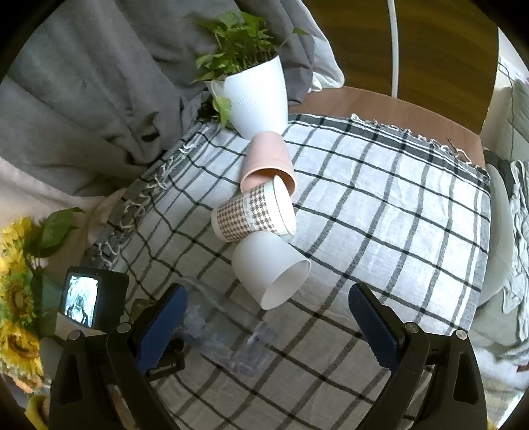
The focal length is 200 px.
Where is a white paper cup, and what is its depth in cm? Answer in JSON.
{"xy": [270, 269], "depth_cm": 17.9}
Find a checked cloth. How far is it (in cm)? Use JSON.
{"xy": [390, 212], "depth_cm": 23.3}
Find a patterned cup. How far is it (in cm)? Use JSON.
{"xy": [265, 206], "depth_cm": 21.6}
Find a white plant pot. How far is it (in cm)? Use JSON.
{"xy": [256, 91], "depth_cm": 27.2}
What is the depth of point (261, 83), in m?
0.262
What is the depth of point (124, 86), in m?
0.220
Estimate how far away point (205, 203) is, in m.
0.330
